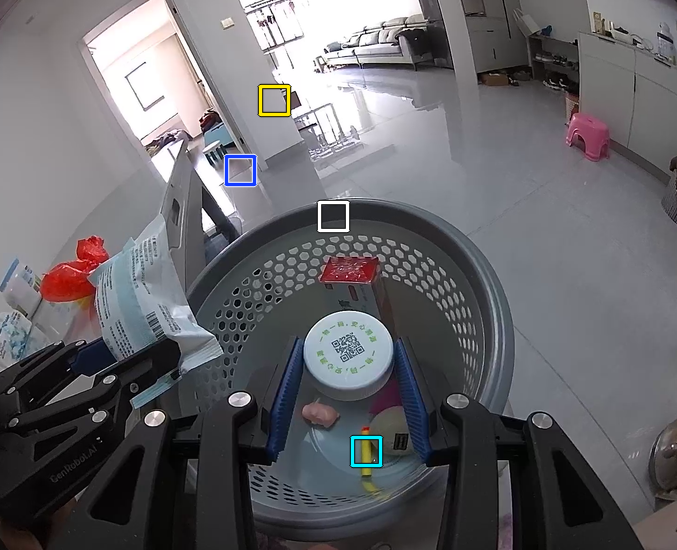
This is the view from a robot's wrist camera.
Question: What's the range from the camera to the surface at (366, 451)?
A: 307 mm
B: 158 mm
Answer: A

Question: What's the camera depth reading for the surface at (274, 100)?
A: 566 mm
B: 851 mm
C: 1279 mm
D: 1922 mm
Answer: D

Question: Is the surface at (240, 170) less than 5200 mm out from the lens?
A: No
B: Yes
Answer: B

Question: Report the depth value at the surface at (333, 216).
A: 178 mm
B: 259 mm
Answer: B

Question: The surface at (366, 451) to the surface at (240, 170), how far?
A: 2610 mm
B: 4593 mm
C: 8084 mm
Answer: A

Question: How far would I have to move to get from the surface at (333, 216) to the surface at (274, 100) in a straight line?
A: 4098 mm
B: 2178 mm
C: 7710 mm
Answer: B

